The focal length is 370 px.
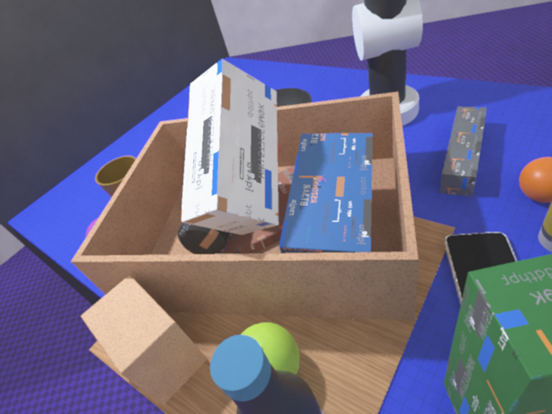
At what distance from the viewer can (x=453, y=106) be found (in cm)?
69.1

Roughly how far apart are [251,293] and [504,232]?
1.106 feet

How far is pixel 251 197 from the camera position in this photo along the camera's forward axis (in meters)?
0.409

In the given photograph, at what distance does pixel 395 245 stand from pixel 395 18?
347 millimetres

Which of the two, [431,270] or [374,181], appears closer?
[431,270]

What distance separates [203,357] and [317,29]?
2.488 meters

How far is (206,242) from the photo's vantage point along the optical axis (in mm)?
501

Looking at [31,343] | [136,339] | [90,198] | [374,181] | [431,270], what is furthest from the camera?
[31,343]

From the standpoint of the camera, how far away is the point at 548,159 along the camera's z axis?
1.568ft

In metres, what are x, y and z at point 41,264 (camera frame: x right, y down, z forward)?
(-1.014, 0.248, 1.608)

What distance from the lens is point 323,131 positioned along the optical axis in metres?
0.606

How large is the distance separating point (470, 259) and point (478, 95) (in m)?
0.391

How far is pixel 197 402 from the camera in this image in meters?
0.421

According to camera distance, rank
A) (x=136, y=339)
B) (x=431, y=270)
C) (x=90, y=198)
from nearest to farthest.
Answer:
1. (x=136, y=339)
2. (x=431, y=270)
3. (x=90, y=198)

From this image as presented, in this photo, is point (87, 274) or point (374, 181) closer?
point (87, 274)

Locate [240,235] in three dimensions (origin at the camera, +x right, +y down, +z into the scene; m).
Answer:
(-0.053, 0.043, 0.553)

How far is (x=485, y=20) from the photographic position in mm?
2198

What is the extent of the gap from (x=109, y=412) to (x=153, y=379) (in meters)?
0.873

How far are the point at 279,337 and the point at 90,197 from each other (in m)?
0.559

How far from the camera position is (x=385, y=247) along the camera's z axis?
503 mm

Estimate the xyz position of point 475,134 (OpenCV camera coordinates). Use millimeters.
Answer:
(305, -111, 566)

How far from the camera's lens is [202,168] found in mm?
406

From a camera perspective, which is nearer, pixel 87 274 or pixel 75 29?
pixel 87 274
